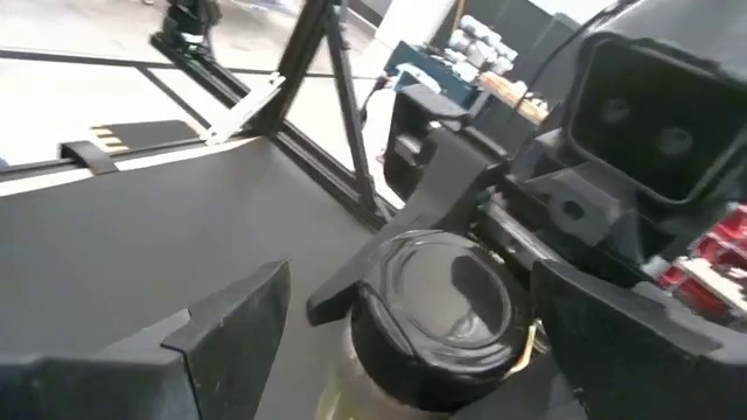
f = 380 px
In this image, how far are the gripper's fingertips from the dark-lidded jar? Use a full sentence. The dark-lidded jar lies roughly 2.1 centimetres from the fingertips.
